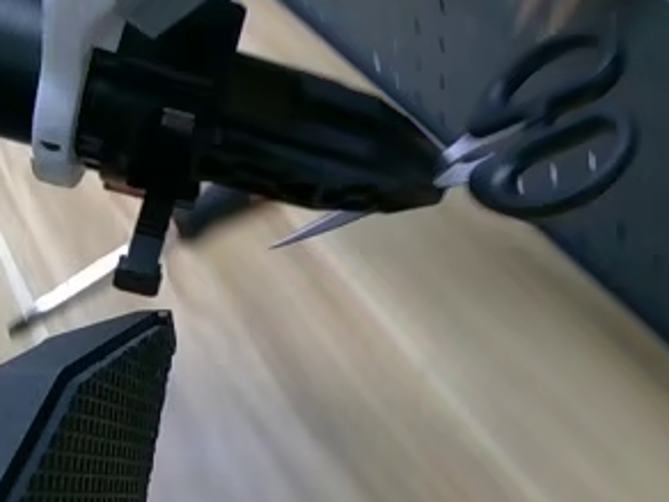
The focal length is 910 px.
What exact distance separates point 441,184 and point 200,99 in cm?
9.7

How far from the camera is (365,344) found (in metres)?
0.42

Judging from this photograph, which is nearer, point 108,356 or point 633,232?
point 108,356

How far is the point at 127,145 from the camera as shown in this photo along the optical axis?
0.890ft

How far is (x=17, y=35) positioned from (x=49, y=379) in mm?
214

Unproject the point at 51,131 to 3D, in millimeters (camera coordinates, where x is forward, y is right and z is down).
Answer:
(265, -81, -34)

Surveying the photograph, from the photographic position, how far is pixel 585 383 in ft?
1.28

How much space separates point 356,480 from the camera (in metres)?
0.37

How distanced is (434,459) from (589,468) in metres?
0.06

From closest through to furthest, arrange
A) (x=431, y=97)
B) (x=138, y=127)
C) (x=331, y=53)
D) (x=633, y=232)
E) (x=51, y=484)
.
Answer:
(x=51, y=484), (x=138, y=127), (x=633, y=232), (x=431, y=97), (x=331, y=53)

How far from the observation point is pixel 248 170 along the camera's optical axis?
0.28 metres

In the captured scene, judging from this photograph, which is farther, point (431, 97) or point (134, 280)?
point (431, 97)

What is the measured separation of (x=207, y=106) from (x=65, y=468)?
204mm

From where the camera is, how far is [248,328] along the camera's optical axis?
17.19 inches

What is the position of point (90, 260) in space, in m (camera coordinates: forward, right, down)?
(0.484, -0.128, 0.005)

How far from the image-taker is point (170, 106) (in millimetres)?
265

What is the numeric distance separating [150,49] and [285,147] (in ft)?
0.17

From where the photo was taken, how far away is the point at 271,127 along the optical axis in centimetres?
27.8

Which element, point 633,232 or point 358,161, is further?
point 633,232

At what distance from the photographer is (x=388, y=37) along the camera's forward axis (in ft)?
1.73

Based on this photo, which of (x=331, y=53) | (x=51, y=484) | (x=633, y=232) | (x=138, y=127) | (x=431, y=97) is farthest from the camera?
(x=331, y=53)

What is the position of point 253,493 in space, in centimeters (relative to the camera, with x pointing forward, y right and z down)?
(37.2, -3.3, 9.9)

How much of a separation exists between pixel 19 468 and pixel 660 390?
0.36 metres
